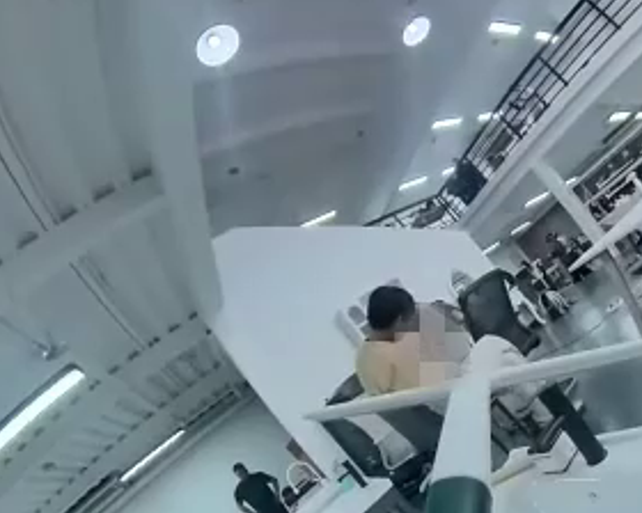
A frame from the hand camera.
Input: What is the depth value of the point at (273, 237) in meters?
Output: 4.45m
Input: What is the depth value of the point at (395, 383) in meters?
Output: 1.33m
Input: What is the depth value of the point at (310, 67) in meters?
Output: 5.60m
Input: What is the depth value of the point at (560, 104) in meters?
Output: 4.66m
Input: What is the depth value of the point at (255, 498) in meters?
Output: 4.31m
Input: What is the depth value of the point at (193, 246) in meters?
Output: 2.46m
